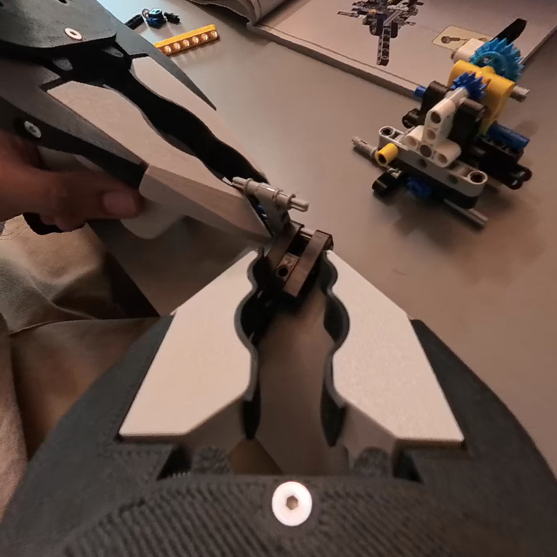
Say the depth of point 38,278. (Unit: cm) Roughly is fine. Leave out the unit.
25

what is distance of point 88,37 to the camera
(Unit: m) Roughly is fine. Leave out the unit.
0.14

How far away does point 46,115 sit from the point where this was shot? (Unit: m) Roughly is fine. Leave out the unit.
0.11

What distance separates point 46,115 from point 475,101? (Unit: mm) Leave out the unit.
154

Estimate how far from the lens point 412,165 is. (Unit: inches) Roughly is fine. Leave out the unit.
6

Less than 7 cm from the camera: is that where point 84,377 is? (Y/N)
N

